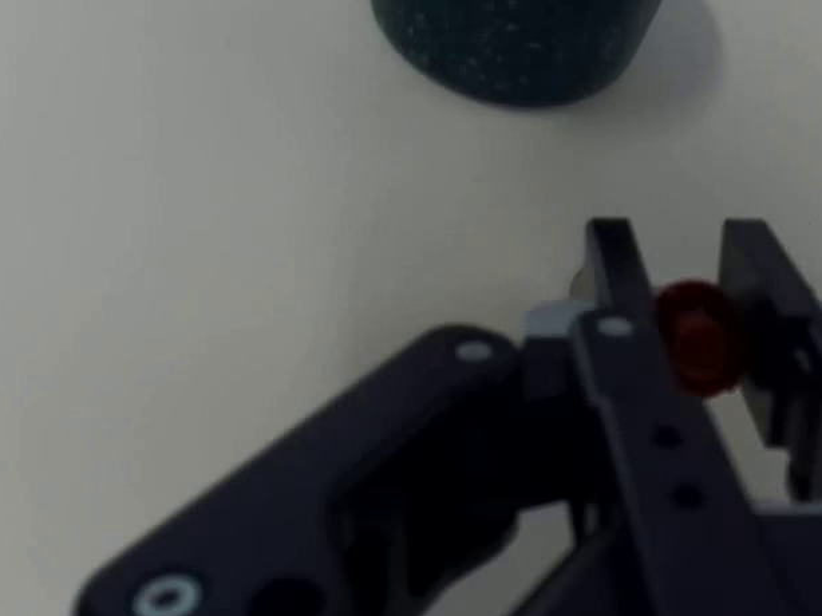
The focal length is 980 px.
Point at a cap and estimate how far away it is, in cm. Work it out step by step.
Location: (702, 340)
Endpoints: (688, 280), (725, 391)
Apparent size = sqrt((725 - 688)^2 + (391 - 280)^2) = 117 px
Real size ≈ 1.8 cm
Distance from the camera = focal length * real size / apparent size = 980 * 1.8 / 117 = 15.1 cm
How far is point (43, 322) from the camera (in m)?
0.225
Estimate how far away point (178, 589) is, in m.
0.083
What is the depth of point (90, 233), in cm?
24.3
